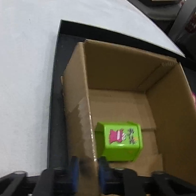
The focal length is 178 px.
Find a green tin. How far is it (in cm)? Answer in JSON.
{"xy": [119, 141], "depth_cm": 19.6}
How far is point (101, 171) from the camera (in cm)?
11.2
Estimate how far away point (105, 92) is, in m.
0.26
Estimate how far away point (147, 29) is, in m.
0.41
